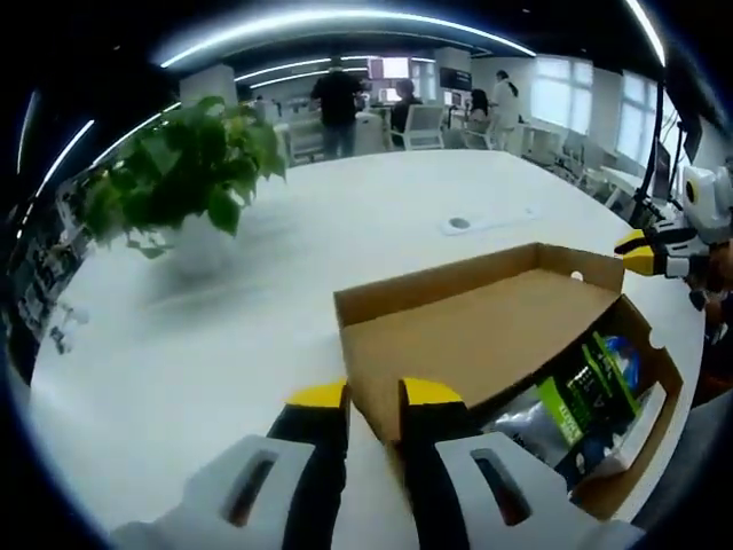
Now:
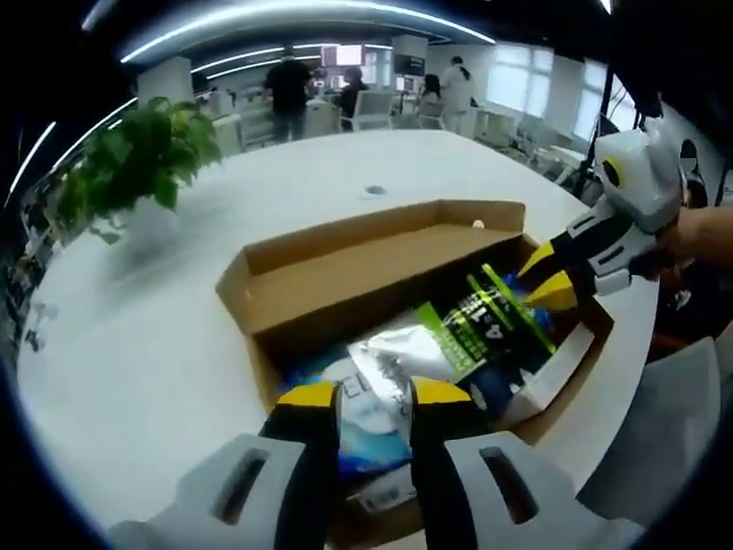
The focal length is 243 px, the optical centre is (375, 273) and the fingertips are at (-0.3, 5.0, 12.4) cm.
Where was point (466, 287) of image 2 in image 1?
[581, 358]
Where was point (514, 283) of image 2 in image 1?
[616, 349]
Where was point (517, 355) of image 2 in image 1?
[611, 420]
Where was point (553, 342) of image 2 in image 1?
[637, 404]
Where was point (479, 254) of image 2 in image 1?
[592, 326]
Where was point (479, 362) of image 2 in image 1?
[585, 432]
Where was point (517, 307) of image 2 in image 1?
[616, 374]
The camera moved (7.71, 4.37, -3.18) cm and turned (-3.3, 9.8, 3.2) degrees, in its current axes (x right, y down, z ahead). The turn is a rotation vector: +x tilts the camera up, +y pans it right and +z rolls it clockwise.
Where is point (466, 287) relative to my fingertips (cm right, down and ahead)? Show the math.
Same point in image 1: (581, 358)
Lens distortion: too large to triangulate
Depth ≈ 22.1 cm
Right of the camera ≈ 8.8 cm
Down from the camera ≈ 1.3 cm
From the fingertips = (right, down, depth) - fingertips = (8.8, 1.3, 22.1) - (-0.3, 5.0, 12.4) = (9.1, -3.7, 9.7) cm
Between the fingers? no
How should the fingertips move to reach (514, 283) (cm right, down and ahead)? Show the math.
Same point in image 1: (616, 349)
Lens distortion: too large to triangulate
Depth ≈ 22.3 cm
Right of the camera ≈ 14.5 cm
Down from the camera ≈ 1.1 cm
From the fingertips = (right, down, depth) - fingertips = (14.5, 1.1, 22.3) - (-0.3, 5.0, 12.4) = (14.8, -3.9, 9.9) cm
Between the fingers? no
